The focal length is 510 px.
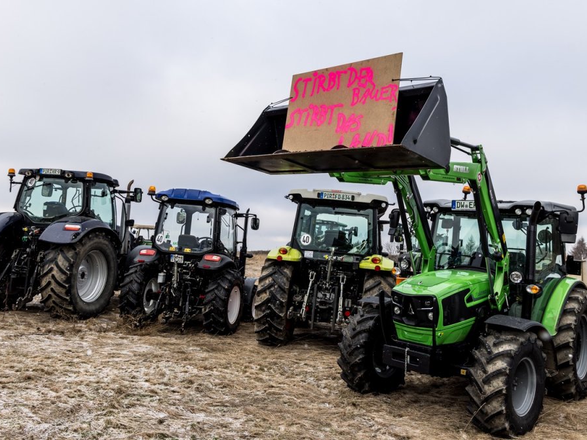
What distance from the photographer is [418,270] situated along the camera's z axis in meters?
6.73

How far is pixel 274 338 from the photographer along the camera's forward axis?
22.3 ft

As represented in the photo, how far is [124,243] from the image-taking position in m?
8.97

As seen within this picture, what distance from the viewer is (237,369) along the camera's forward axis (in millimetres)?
5491

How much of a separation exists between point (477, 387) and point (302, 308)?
3.27m

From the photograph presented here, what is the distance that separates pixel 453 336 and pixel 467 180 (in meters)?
1.37

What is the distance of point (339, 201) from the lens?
749 cm

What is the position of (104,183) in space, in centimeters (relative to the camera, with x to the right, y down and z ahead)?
(-329, -65, 882)

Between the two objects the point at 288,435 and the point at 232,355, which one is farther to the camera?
the point at 232,355

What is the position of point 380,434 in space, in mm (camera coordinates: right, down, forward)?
(660, 1619, 3842)

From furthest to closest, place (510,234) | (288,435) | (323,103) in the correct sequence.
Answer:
(510,234) > (323,103) > (288,435)

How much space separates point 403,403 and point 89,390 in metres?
2.75

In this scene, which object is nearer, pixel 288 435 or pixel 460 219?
pixel 288 435

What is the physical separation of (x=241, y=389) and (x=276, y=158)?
7.16 ft

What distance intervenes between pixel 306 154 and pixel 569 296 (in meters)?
3.15

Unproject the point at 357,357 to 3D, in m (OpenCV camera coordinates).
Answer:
(0.58, 1.25, 4.60)

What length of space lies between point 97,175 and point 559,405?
7.36 metres

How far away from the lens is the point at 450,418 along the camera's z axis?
169 inches

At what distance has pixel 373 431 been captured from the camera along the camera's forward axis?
390 cm

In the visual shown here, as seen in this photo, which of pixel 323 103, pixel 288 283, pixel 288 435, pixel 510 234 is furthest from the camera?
pixel 288 283

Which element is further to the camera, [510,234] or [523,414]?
[510,234]

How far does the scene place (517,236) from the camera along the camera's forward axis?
220 inches

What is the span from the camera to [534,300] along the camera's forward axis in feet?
16.4
